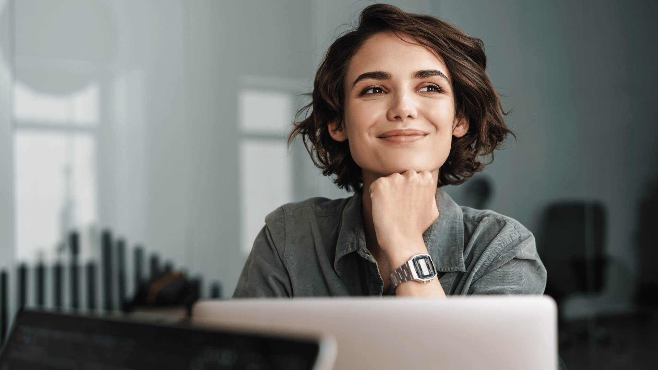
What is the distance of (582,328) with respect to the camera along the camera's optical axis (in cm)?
291

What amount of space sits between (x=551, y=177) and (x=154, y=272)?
7.36 feet

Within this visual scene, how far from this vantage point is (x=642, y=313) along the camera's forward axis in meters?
2.87

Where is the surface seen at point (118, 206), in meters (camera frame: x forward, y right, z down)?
(2.94, -1.14, 0.11)

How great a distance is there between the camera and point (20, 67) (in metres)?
2.82

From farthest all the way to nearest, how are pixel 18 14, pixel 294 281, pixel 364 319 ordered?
pixel 18 14 → pixel 294 281 → pixel 364 319

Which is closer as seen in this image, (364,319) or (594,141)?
(364,319)

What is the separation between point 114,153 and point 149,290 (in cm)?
77

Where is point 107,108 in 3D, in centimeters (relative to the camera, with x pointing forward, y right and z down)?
(290, -119, -41)

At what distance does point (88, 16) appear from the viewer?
2.89 metres

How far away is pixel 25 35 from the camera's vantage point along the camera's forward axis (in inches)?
111

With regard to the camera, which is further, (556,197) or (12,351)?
(556,197)

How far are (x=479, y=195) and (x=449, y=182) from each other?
1.51 metres

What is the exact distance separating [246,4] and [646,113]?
225cm

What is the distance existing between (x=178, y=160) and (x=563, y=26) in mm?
2232

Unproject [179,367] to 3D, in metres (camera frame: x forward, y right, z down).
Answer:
(0.42, -0.12, 0.14)

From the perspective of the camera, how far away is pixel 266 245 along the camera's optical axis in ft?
4.33

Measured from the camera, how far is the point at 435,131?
1234 mm

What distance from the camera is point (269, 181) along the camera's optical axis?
10.1 ft

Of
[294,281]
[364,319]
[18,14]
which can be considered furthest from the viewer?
[18,14]

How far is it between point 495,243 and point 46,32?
2.67 m

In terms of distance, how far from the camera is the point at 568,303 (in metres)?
2.91

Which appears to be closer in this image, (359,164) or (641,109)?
(359,164)
